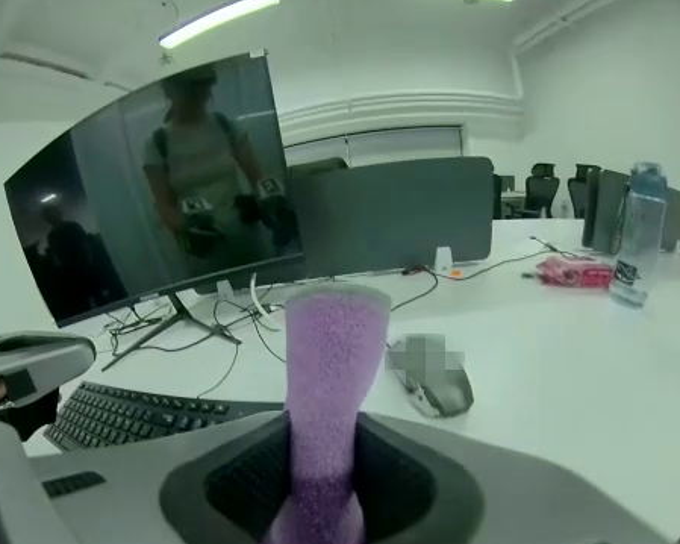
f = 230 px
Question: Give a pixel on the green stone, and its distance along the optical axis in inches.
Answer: I don't see any green stone in this image.

